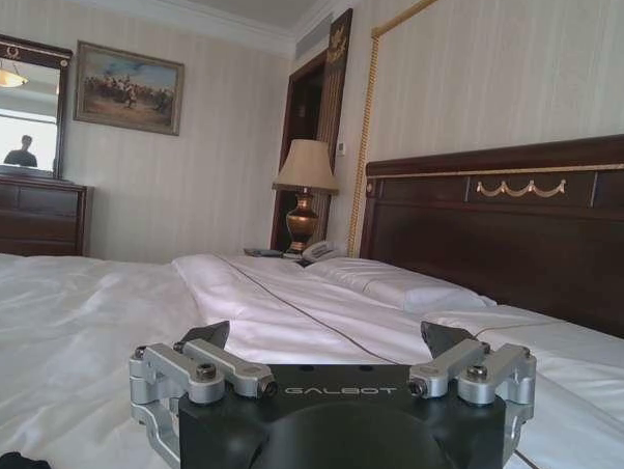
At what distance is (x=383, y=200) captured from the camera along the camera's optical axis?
2.124m

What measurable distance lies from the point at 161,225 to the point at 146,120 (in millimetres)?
888

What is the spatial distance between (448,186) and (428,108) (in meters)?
0.456

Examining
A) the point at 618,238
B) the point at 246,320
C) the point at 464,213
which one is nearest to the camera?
the point at 246,320

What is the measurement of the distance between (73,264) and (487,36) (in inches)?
70.50

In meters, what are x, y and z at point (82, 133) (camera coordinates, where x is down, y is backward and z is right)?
(-0.808, -3.194, -1.832)

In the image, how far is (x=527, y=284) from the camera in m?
1.330

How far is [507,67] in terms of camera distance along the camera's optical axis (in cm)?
151.3

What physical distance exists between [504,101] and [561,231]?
564 millimetres

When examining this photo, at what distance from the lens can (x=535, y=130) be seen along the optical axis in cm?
138.5

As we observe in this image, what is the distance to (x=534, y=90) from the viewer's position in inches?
55.04

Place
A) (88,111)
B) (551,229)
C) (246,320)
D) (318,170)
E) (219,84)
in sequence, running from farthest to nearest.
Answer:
(219,84) > (88,111) > (318,170) > (551,229) > (246,320)

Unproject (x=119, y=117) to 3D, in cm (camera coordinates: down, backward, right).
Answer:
(-95.5, -328.0, -157.1)

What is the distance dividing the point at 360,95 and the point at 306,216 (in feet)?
2.685

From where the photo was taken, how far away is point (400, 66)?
2.155 metres

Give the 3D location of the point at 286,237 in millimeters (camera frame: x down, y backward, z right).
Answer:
(23, -3817, -238)

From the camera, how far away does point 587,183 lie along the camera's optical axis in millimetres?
1164

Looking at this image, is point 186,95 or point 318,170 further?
point 186,95

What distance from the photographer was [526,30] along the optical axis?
1.451 m

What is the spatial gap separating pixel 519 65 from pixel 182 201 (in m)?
2.834

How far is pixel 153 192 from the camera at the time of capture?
3452 mm

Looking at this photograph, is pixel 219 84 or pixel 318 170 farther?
pixel 219 84
